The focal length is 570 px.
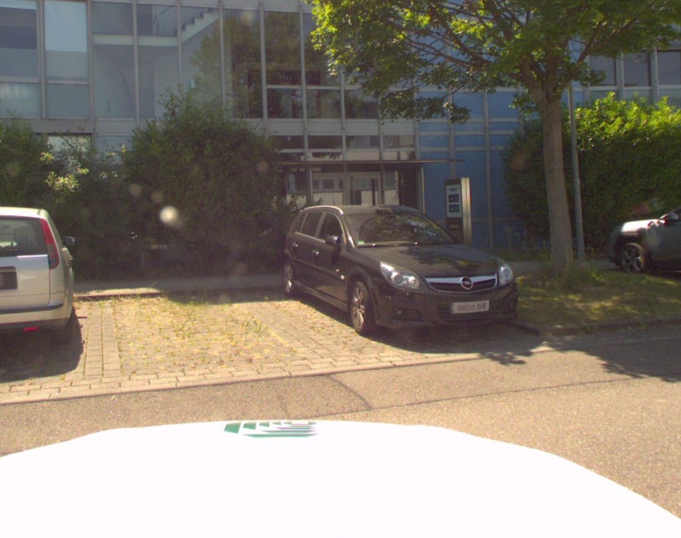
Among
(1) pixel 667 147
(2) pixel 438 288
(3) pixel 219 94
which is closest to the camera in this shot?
(2) pixel 438 288

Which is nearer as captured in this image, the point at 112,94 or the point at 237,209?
the point at 237,209

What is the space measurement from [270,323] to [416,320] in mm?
1890

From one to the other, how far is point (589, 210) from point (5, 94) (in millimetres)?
14944

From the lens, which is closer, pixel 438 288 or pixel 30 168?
pixel 438 288

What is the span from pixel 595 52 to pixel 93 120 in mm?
11531

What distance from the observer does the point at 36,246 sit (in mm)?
6302

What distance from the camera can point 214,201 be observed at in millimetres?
11440

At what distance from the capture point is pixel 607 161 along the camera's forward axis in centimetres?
1473

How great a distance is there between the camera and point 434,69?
967 cm

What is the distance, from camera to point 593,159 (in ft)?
48.1

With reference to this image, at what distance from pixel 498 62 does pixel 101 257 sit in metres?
7.68

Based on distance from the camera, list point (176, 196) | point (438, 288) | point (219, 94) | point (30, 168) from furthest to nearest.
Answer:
1. point (219, 94)
2. point (176, 196)
3. point (30, 168)
4. point (438, 288)

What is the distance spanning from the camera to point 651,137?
584 inches

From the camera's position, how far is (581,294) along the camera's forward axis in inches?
354

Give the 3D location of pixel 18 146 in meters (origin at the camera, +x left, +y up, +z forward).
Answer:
(6.29, 2.32, 10.15)

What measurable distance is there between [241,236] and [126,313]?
4612 mm

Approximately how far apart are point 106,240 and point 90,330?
14.8 ft

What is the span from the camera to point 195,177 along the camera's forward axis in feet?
36.4

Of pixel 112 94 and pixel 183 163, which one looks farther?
pixel 112 94

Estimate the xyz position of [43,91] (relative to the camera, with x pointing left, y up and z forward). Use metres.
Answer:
(7.69, 4.48, 13.41)

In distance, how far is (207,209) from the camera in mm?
11416

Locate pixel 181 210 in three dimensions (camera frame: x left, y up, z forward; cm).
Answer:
(332, 118, 1128)
